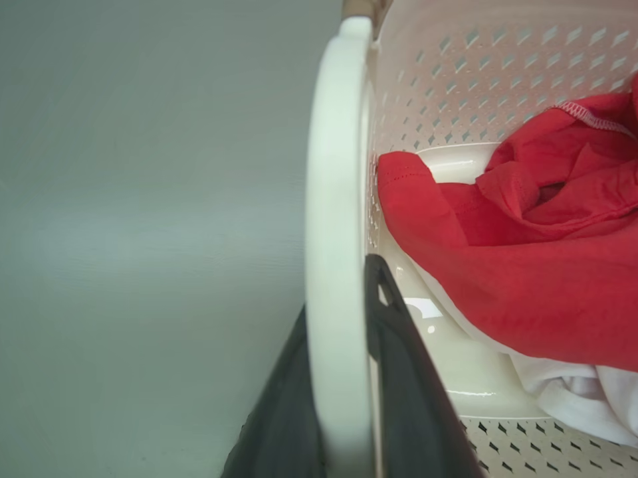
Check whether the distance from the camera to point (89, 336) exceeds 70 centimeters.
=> No
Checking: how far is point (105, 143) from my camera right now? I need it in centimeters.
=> Somewhere near 32.0 centimeters.
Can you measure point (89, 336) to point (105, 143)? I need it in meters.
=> Approximately 0.177 meters.
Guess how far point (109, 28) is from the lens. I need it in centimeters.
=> I'd say 34.5 centimeters.
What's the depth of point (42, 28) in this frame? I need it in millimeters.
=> It's about 356 millimeters away.
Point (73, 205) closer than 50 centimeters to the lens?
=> Yes
